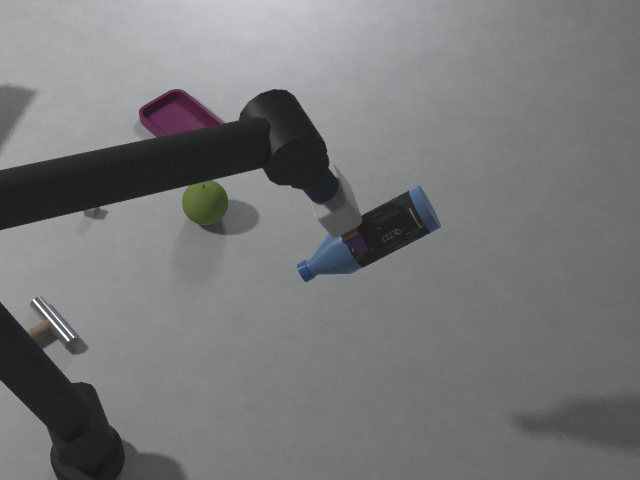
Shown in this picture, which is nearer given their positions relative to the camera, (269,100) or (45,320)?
(269,100)

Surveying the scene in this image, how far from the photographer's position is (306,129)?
1.255 m

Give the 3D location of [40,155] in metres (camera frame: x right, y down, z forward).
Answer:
(-0.542, -0.164, 1.990)

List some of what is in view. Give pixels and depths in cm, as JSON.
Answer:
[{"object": "hammer", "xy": [51, 325], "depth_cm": 171.6}]

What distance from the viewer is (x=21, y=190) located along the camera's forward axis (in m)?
1.101

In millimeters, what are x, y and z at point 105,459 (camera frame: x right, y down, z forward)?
(-325, 332, 1553)

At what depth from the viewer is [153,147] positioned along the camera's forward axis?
1.185 meters

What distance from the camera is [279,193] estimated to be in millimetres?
1943

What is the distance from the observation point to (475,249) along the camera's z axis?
6.135 ft

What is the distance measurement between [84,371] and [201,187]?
1.277 feet

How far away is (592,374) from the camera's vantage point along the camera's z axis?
1.709 meters

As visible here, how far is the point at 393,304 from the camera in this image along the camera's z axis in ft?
5.868

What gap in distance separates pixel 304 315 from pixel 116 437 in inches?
15.20

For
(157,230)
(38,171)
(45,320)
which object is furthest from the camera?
(157,230)

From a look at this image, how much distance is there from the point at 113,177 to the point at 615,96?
1.316m

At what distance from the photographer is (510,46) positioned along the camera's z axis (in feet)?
7.300

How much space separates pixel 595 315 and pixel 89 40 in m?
1.200

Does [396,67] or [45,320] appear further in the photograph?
[396,67]
